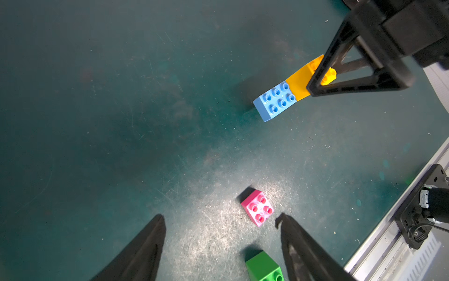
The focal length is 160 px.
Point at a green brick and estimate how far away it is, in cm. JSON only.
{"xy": [264, 269], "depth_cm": 19.2}
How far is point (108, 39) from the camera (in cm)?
21.0
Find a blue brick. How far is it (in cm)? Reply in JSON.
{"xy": [276, 100], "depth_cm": 20.2}
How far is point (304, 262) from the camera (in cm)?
7.1
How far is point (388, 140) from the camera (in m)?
0.338
